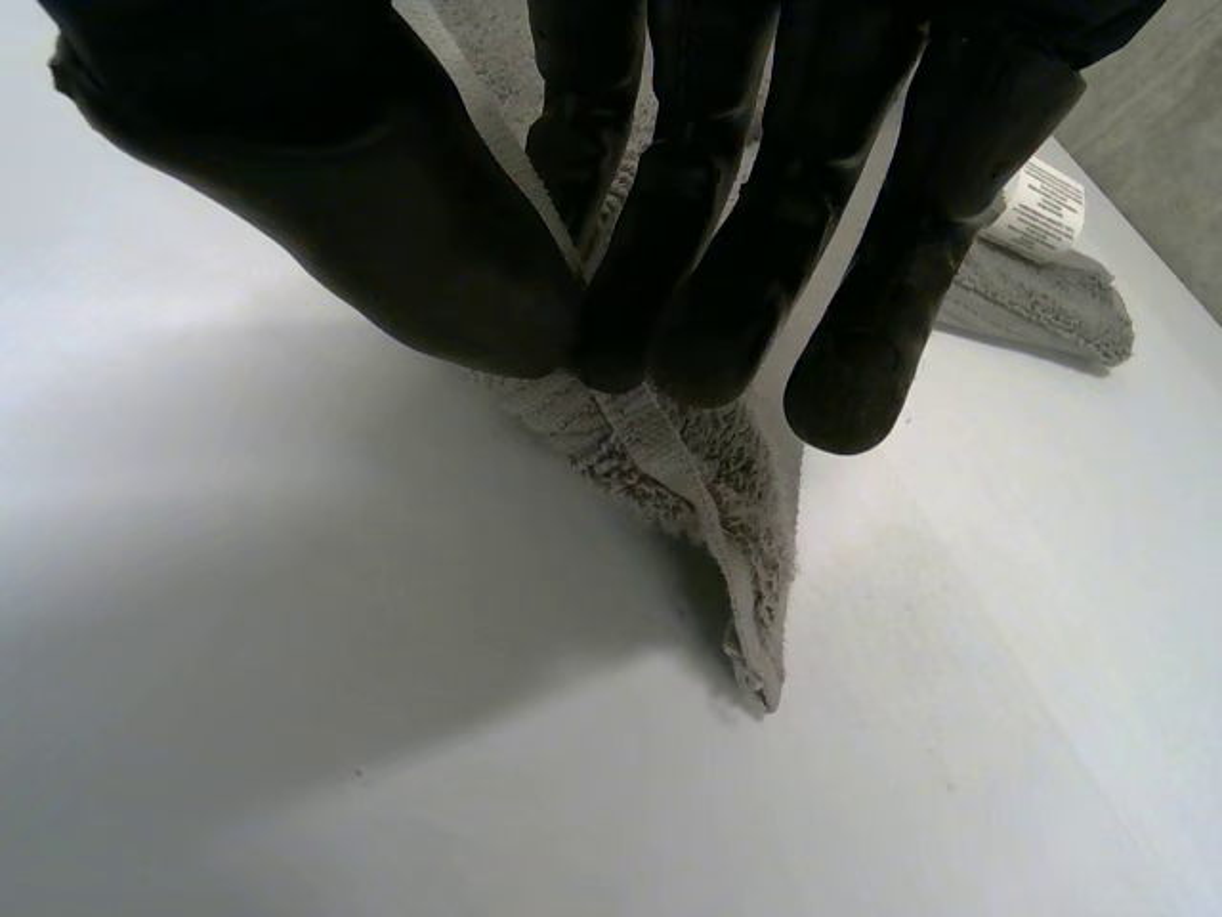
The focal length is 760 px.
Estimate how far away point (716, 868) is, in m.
0.125
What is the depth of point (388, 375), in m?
0.145
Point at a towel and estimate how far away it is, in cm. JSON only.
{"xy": [711, 476], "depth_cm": 14.8}
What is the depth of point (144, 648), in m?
0.103
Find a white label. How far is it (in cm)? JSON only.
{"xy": [1041, 220], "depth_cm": 31.1}
